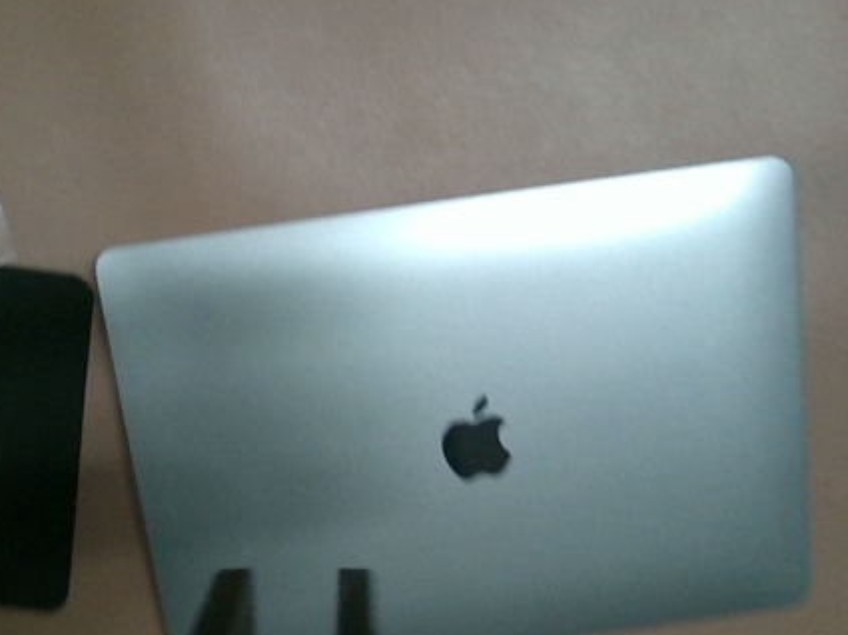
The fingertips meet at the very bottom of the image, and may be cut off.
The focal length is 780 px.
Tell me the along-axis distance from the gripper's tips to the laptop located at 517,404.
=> About 18.2 centimeters, forward only.
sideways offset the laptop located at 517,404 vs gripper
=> 8.8 centimeters right, more or less.
